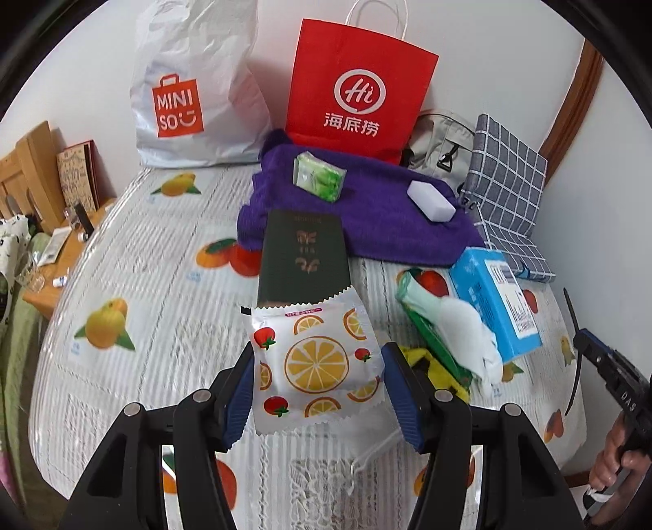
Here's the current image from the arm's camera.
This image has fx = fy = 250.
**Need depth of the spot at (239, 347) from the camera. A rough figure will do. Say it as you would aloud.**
Two hundred twenty-two millimetres.

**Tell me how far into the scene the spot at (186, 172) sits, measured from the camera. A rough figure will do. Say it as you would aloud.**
Three hundred fifty millimetres.

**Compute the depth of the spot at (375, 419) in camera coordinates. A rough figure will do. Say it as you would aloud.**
Two hundred four millimetres.

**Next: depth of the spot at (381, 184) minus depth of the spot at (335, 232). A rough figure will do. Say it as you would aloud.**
One hundred seventy-eight millimetres.

